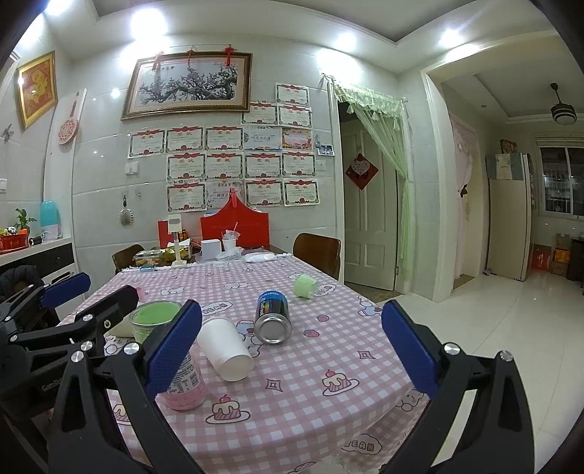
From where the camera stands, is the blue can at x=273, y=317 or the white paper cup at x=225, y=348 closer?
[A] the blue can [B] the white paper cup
B
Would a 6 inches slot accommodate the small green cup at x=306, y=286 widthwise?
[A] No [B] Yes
B
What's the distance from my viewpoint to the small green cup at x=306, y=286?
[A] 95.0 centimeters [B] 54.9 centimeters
B
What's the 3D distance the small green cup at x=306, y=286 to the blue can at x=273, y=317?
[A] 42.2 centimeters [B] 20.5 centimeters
B
